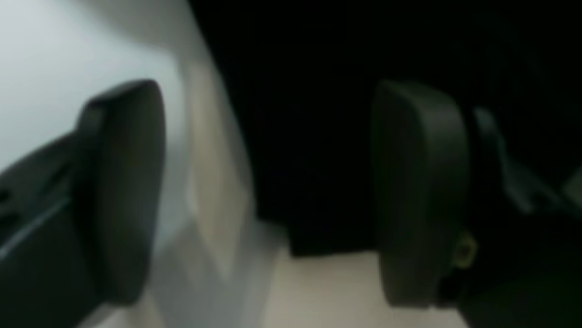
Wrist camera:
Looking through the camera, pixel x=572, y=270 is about 7.0cm away.
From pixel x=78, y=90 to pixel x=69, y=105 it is 0.5cm.
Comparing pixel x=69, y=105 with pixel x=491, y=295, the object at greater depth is pixel x=69, y=105.
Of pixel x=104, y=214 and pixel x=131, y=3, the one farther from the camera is pixel x=131, y=3.
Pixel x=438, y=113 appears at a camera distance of 8.5cm.
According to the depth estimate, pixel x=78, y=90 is 13.1cm from the camera.
